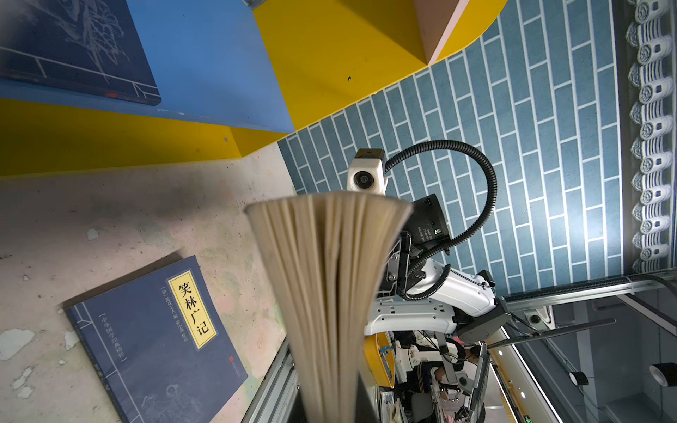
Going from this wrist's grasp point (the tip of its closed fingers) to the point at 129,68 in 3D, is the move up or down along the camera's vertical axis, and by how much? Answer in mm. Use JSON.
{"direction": "up", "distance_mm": 154}

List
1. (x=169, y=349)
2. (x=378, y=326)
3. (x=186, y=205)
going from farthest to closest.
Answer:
(x=378, y=326) > (x=186, y=205) > (x=169, y=349)

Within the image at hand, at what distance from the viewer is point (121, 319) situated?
0.242m

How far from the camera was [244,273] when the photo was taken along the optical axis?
1.453ft

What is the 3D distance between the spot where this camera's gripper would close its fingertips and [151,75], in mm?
219

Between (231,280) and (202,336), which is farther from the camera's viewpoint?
(231,280)

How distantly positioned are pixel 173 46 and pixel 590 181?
91.8 centimetres

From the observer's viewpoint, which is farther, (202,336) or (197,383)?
(202,336)

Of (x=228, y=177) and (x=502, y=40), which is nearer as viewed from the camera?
(x=228, y=177)

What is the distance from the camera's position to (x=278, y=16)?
1.352 feet

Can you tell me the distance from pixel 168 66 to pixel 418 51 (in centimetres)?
35.8

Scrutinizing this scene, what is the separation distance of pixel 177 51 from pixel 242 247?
296mm

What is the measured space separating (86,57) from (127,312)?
218 mm

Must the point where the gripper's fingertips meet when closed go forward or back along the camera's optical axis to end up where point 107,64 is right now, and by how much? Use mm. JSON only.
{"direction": "forward", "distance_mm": 54}

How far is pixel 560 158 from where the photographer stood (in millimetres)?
618

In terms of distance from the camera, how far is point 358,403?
2.67 inches

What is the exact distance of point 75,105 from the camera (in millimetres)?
141

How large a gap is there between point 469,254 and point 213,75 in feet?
2.599

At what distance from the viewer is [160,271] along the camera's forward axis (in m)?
0.289

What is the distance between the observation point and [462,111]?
2.088 feet

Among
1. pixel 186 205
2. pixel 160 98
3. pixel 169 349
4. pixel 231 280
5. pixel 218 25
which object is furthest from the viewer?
pixel 231 280

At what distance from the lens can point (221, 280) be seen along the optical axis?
15.29 inches

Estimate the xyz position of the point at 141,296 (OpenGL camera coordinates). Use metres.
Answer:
(-0.210, -0.067, -0.265)

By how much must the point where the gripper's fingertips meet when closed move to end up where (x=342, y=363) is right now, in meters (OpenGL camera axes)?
(0.004, 0.021, 0.036)

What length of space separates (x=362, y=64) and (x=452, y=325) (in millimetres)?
485

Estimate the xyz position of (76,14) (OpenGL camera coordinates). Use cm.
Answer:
(-14.5, 11.7, -13.7)

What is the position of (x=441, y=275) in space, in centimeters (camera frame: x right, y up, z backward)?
(18.3, -6.8, -38.9)
